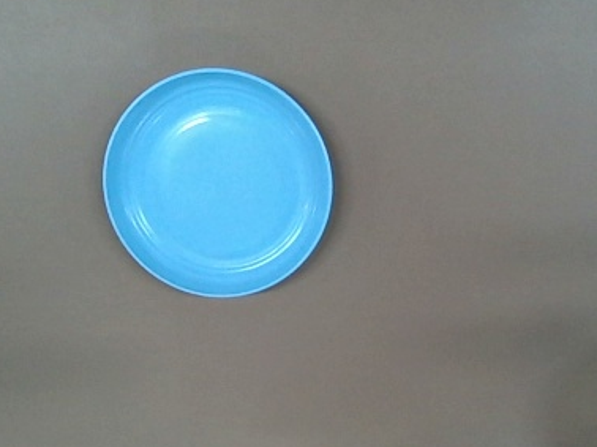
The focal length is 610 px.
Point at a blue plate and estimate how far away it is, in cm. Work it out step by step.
Position in the image: (217, 171)
Edges: (218, 68), (218, 296)
Apparent span = 296 - 68 = 228 px
True span ≈ 20.0 cm
Distance = focal length × true span / apparent span = 610 × 20.0 / 228 = 53.5 cm
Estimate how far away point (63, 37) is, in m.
0.52
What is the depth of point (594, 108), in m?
0.54
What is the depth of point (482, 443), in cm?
62.3
